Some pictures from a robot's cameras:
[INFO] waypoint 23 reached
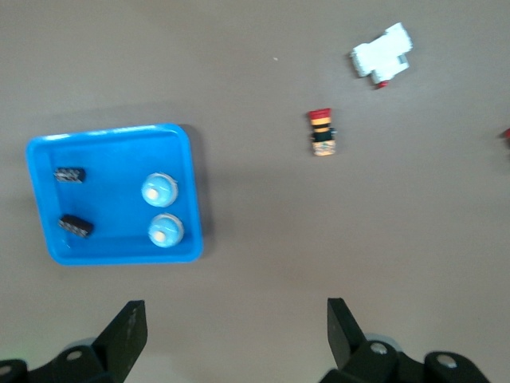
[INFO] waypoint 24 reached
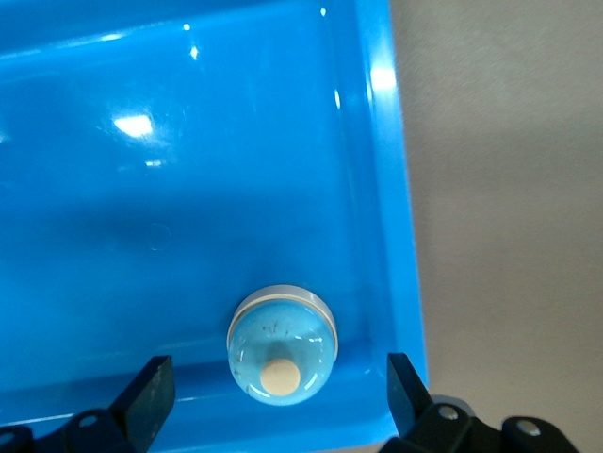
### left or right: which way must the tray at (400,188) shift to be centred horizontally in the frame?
left

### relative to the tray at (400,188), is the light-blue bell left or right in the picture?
left

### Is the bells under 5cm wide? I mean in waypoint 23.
No

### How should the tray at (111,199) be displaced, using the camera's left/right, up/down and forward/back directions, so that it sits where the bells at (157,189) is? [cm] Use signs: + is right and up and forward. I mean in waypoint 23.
11.3, 2.0, -6.0

